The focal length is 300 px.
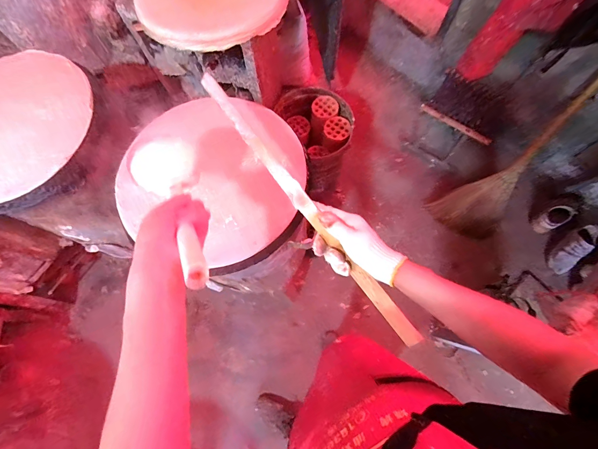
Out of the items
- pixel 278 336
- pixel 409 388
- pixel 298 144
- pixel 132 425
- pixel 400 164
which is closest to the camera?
pixel 132 425

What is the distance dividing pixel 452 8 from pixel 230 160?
120.6 centimetres

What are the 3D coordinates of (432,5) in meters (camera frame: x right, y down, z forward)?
(0.694, -1.139, 1.570)

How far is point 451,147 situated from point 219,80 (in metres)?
1.095

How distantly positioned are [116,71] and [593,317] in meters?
1.464

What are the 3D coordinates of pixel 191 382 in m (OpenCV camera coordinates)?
(-0.428, 0.628, 1.198)

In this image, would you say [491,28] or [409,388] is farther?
[491,28]

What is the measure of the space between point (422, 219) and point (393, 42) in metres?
0.891

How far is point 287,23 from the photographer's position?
138.2cm

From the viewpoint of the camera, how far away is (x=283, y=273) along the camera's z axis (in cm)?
88.0

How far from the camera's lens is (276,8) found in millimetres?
720

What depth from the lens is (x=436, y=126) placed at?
1.440 metres

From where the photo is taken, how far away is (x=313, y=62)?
1.610 meters

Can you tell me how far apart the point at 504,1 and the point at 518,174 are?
25.12 inches

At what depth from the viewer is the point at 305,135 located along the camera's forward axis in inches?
46.64

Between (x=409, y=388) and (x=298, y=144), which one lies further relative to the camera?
(x=298, y=144)

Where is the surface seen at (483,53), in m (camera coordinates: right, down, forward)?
(0.686, -0.632, 1.118)

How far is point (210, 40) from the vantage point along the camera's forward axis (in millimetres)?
700

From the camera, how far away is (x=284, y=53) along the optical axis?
1471 millimetres

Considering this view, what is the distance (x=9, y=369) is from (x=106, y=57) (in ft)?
3.737

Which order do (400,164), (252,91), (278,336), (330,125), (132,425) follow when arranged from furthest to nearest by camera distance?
(400,164) > (278,336) > (330,125) > (252,91) > (132,425)

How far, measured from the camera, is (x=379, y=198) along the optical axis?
1.501 metres

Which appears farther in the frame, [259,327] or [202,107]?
[259,327]
